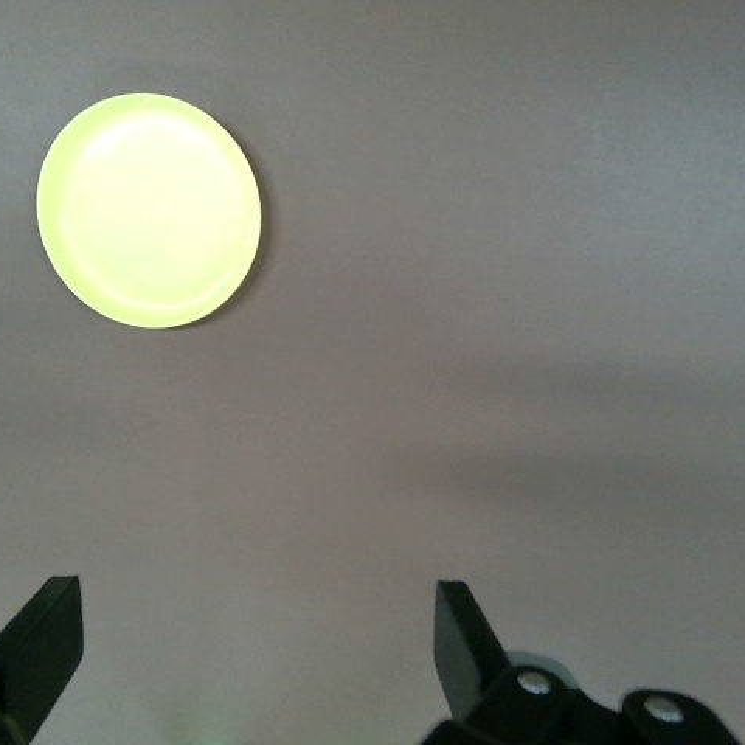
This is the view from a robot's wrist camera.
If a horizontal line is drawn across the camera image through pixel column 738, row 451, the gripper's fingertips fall below it.
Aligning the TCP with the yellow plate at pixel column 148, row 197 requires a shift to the left.
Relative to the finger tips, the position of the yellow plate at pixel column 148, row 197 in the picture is higher.
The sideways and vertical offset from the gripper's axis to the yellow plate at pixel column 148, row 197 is 12 cm to the left and 17 cm up.
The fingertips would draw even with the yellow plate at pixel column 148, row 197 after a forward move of 36 cm.
